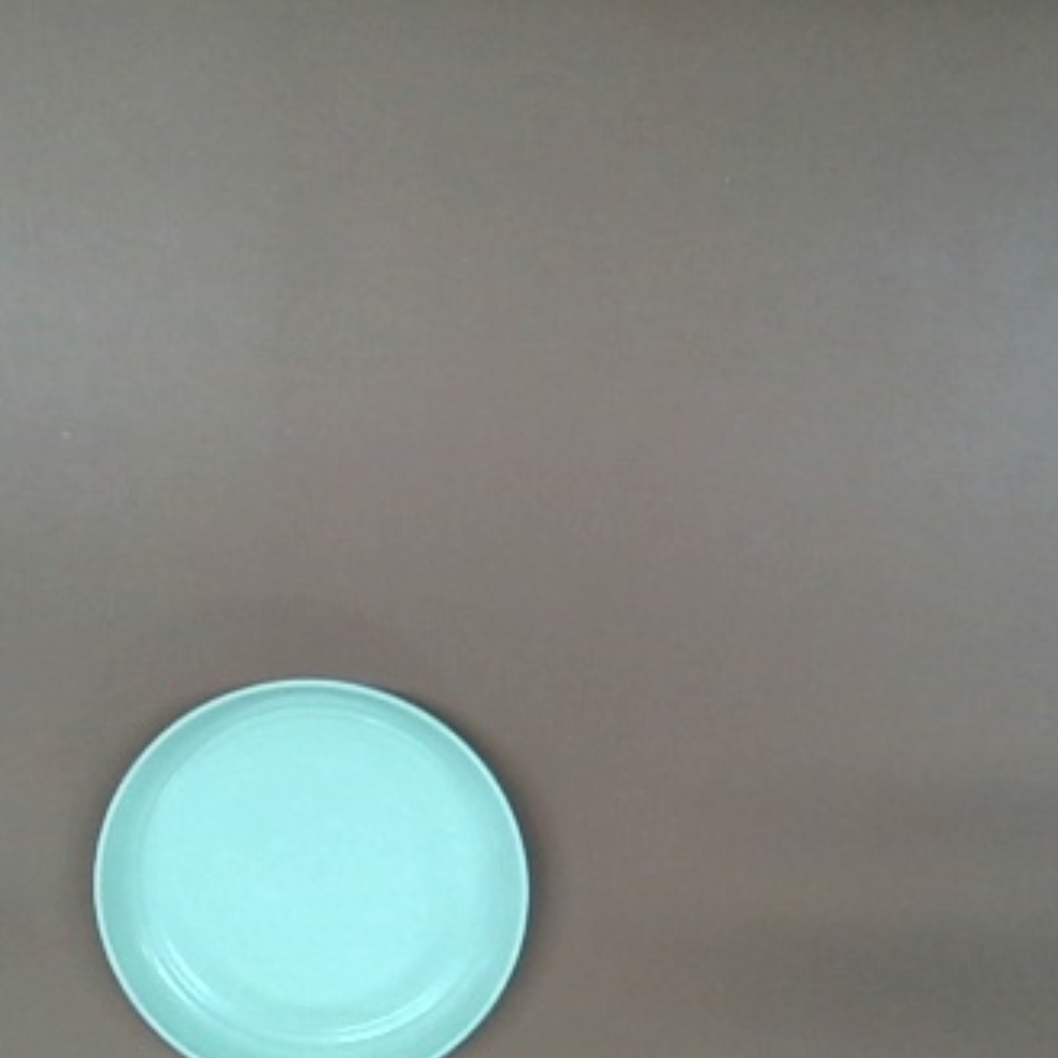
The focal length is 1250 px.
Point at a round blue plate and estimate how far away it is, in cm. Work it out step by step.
Pixel: (314, 891)
Edge pixels: (95, 888), (527, 888)
Apparent span = 527 − 95 = 432 px
Actual span ≈ 19.9 cm
Depth = focal length × actual span / apparent span = 1250 × 19.9 / 432 = 57.6 cm
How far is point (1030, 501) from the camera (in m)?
0.562
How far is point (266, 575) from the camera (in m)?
0.574
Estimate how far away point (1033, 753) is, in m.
0.579
